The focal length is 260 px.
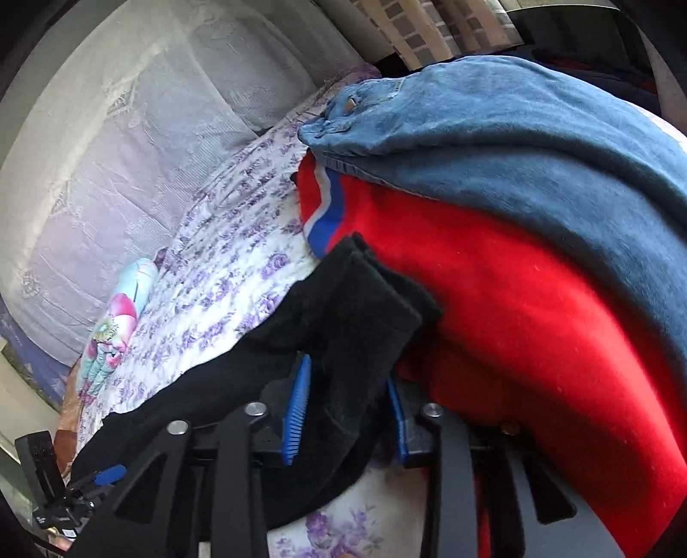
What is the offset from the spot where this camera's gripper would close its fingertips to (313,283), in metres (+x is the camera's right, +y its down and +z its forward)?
(-0.018, -0.041, 0.012)

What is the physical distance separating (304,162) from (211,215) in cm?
44.8

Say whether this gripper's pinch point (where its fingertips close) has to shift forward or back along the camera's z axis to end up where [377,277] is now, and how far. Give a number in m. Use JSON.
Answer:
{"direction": "back", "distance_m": 0.026}

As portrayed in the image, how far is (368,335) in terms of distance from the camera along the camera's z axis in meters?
0.101

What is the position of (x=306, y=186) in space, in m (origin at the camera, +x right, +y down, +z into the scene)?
(-0.054, -0.144, 0.340)

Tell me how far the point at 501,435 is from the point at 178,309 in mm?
482

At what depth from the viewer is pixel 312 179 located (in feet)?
1.079

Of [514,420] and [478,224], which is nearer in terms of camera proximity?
[514,420]

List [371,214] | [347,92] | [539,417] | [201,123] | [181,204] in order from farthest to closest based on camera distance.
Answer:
[181,204] > [201,123] > [347,92] > [371,214] > [539,417]

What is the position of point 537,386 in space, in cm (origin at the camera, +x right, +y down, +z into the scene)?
(5.2, 2.6, 5.4)

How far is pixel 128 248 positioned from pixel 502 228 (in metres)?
1.102

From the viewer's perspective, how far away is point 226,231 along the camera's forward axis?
0.586 metres

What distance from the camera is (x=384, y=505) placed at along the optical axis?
0.073 m

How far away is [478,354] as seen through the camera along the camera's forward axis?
72 mm

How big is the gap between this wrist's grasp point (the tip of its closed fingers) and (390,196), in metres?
0.101

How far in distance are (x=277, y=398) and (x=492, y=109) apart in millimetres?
153

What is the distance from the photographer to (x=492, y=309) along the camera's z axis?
70mm

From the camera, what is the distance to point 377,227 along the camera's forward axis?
0.147 meters

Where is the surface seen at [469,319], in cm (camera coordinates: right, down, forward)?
(3.9, 0.9, 7.7)

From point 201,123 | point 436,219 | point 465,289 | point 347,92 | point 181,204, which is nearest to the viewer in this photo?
point 465,289

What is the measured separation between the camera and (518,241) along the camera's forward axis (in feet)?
0.233

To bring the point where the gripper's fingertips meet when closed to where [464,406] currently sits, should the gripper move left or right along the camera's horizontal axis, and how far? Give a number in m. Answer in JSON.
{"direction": "right", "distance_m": 0.038}

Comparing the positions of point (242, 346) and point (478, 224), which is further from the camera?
point (242, 346)

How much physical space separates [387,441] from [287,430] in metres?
0.045

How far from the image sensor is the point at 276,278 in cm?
25.3

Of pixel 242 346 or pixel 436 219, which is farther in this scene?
pixel 242 346

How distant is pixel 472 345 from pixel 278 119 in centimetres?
85.6
